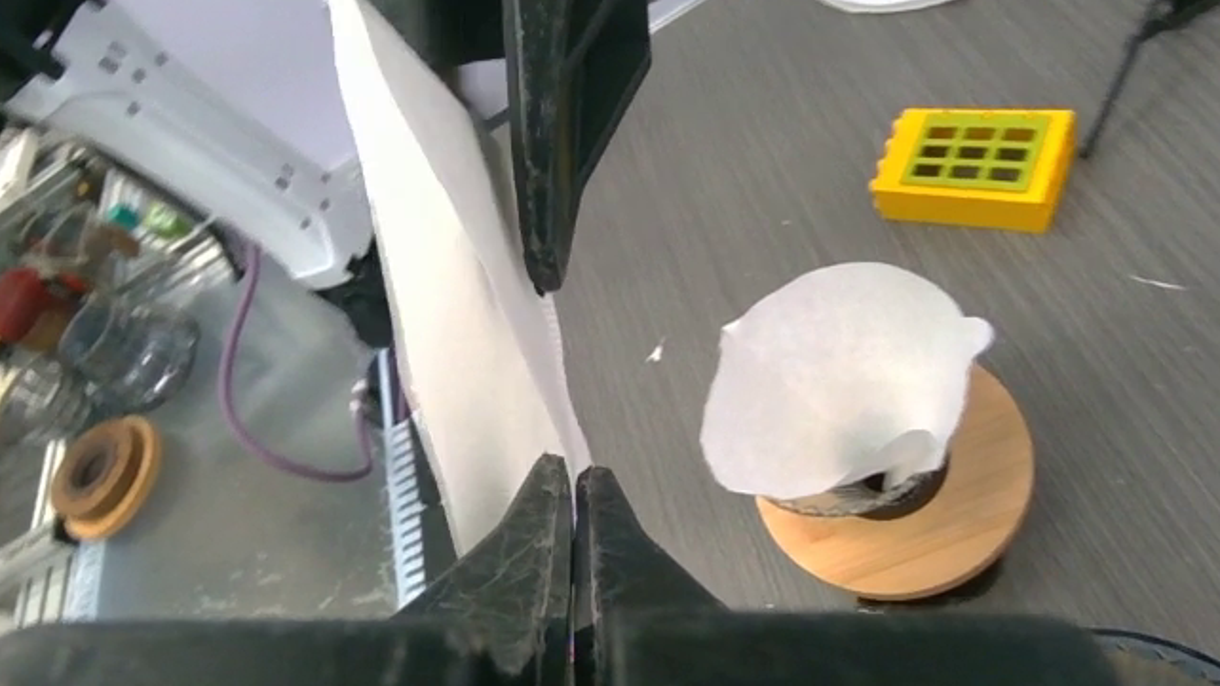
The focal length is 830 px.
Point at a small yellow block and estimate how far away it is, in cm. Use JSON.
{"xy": [973, 166], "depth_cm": 47.9}
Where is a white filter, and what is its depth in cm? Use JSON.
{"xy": [835, 407], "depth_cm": 32.1}
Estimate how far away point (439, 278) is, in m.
0.142
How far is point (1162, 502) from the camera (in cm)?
39.0
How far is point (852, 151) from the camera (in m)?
0.568
